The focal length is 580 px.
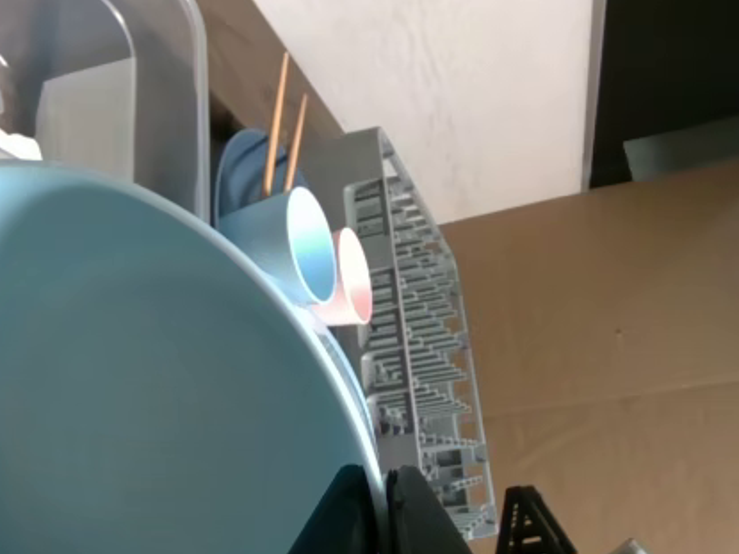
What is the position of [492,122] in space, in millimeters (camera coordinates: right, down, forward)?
(184, -232, 870)

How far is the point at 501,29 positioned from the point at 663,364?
0.678 metres

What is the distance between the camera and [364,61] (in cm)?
71.1

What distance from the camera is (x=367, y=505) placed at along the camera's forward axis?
80 millimetres

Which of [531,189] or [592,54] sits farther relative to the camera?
[531,189]

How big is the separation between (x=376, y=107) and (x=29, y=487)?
726mm

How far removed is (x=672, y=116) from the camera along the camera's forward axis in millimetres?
946

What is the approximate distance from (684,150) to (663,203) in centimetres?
10.2

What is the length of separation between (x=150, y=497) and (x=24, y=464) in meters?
0.030

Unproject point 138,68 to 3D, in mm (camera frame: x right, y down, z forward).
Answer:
(-105, -94, 264)

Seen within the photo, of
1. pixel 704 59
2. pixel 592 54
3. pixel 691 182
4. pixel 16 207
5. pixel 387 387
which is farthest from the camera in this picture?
pixel 691 182

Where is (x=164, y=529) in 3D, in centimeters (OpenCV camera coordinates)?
(-4.9, 6.0, 13.6)

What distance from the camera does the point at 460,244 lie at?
119.2 cm

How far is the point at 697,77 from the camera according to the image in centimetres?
85.9

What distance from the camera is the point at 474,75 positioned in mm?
767

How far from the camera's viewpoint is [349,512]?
76 mm

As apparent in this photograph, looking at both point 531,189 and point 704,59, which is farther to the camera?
point 531,189

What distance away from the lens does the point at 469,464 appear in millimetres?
924

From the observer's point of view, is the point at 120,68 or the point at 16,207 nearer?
the point at 16,207

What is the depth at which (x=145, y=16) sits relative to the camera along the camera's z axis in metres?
0.258

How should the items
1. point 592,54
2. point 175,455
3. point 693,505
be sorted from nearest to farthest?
point 175,455, point 592,54, point 693,505

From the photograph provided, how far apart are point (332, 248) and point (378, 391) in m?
0.176

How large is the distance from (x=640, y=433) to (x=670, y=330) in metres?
0.195
